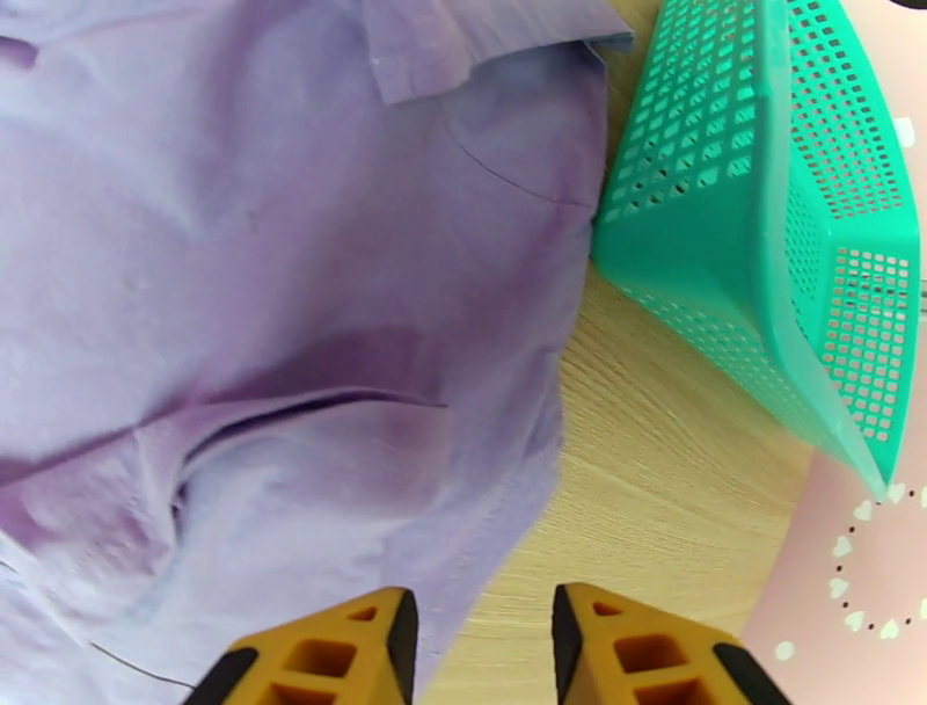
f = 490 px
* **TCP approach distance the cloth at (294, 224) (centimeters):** 8.5
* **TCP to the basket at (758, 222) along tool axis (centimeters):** 3.8
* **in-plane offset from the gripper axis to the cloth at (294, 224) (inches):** left: 2.3, then up: 2.4
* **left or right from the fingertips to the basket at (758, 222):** right
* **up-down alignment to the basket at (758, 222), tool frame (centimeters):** up: 7.1
